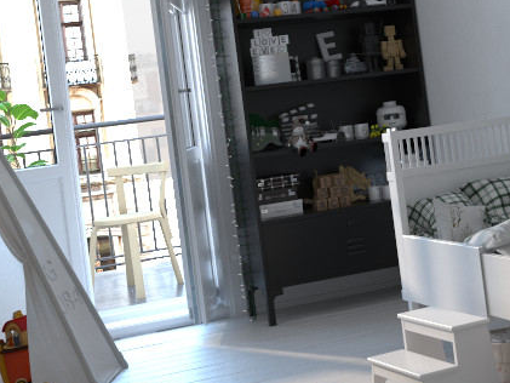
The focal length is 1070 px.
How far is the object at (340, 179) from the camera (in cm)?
517.8
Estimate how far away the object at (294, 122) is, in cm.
516.6
